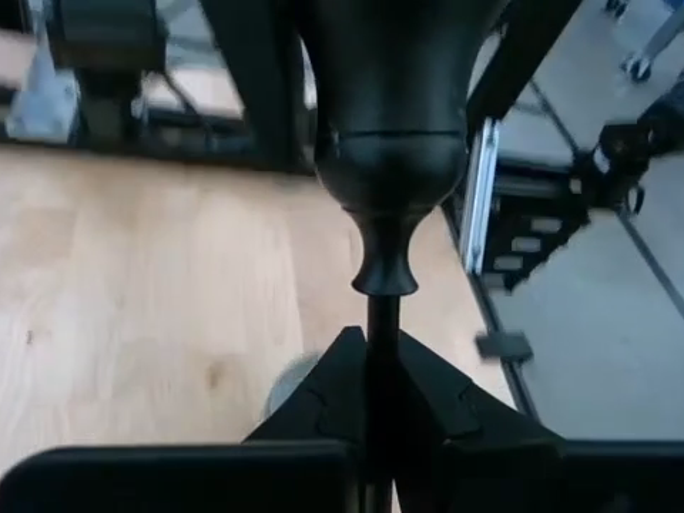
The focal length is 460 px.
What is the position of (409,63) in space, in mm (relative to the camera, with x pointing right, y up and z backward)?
(10, 28, -66)

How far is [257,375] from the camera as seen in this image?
13.75 inches

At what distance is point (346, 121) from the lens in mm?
71

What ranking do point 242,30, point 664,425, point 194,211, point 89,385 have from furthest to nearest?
point 664,425 → point 194,211 → point 89,385 → point 242,30

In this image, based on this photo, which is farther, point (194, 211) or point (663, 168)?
point (663, 168)

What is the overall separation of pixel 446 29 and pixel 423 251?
430 millimetres

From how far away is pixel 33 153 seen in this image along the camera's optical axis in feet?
1.344

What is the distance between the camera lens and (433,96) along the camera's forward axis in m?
0.070

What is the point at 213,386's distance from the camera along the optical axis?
0.333 metres

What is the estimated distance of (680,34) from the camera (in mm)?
3517

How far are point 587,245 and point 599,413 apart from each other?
2.610 ft

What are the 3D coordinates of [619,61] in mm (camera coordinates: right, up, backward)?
(2043, 1437, -3488)

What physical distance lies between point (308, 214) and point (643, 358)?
5.576ft

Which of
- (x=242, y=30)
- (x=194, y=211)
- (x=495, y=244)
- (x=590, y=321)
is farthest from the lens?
(x=590, y=321)

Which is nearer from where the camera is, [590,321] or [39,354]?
[39,354]

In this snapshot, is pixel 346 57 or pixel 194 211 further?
pixel 194 211

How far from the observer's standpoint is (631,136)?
56.9cm

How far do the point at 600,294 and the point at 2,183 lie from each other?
1959 mm

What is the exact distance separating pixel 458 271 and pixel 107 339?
0.335 metres

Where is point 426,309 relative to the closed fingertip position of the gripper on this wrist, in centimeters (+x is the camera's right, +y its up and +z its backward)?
(7.5, -3.1, -33.2)

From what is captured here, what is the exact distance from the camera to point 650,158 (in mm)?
576

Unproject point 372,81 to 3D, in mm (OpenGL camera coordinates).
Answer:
(4, 25, -67)

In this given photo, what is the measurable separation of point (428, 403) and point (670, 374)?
202.2 cm

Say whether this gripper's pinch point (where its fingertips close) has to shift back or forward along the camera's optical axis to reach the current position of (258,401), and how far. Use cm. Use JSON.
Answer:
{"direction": "forward", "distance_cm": 22.8}

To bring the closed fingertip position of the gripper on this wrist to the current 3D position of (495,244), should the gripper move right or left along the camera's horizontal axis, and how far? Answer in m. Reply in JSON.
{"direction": "right", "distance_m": 0.202}

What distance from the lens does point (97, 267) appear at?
14.28 inches

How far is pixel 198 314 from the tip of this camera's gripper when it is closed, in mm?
284
